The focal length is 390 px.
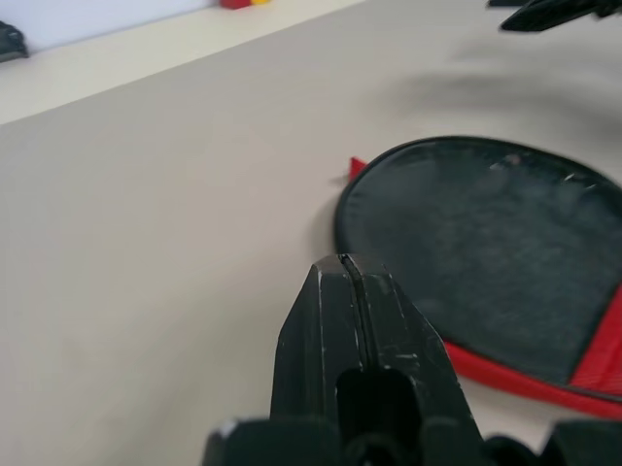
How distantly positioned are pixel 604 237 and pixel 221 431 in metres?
0.242

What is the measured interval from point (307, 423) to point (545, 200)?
0.240 metres

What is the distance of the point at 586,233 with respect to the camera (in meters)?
0.217

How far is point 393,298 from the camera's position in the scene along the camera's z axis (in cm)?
7.1

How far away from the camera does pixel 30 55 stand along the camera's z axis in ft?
1.691

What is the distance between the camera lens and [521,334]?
0.558 feet

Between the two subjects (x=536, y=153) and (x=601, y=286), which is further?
(x=536, y=153)

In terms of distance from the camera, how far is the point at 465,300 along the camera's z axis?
0.178 m

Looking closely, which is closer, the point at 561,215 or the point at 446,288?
the point at 446,288

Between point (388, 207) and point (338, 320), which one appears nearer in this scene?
point (338, 320)

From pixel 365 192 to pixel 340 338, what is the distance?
0.596 feet

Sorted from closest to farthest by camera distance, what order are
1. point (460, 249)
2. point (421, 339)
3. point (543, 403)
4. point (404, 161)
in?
point (421, 339)
point (543, 403)
point (460, 249)
point (404, 161)

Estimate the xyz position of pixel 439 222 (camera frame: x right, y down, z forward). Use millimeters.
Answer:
(73, -7, 218)

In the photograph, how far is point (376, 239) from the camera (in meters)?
0.198

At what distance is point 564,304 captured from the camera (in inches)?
7.20

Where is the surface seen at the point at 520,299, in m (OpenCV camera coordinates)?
(0.100, 0.031, 0.183)

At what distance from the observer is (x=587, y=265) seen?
0.200 meters

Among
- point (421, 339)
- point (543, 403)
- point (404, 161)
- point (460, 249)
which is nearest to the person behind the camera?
point (421, 339)

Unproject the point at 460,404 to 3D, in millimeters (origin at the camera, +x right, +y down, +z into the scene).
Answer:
(23, 26, 59)

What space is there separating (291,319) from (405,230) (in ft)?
0.477

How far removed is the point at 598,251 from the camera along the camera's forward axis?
20.7 centimetres
